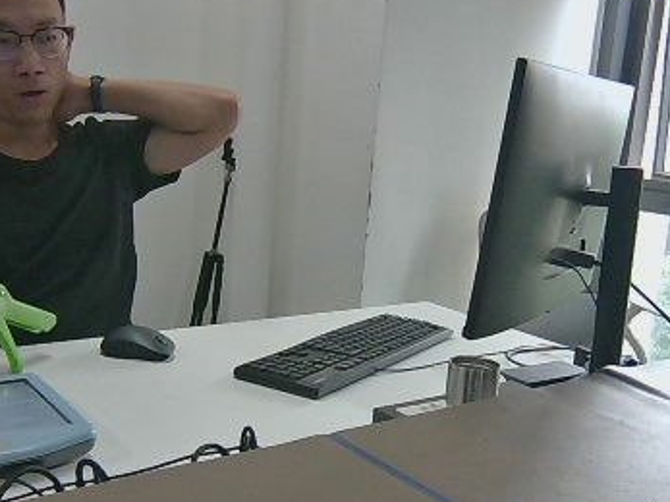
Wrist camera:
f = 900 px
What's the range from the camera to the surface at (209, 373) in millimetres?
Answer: 1241 mm
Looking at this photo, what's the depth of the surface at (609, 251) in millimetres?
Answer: 1142 mm
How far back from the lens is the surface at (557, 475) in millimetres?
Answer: 734 mm
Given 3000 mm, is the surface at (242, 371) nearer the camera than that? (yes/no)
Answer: yes
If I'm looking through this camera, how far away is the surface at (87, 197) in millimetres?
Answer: 1372 mm
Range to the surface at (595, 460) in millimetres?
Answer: 774 mm
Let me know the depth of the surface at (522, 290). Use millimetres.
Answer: 1093 mm
